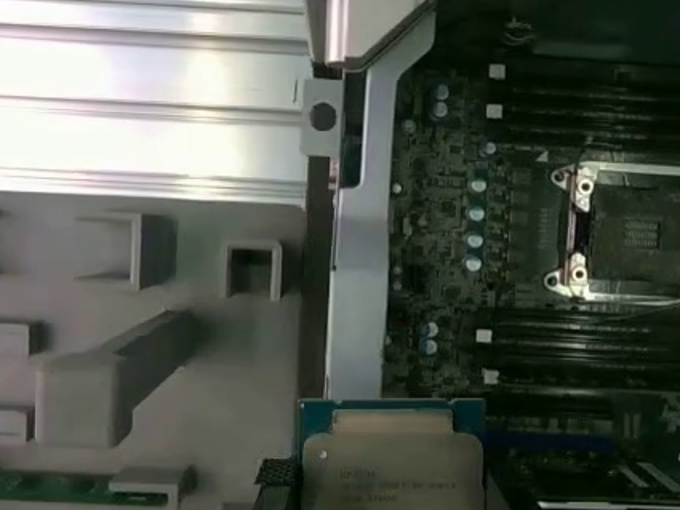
How far does the camera sit from the point at [410, 197] in inches? Return JSON.
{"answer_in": 13.3}

Distance of the open socket near [639, 234] from the lens in inches? Return JSON.
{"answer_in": 13.3}

So how far away from us is the cpu near [389, 509] in this picture in inches? Return JSON.
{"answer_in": 5.7}

depth from camera for the point at [668, 282]
Give it in inches. Return JSON.
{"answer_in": 13.3}

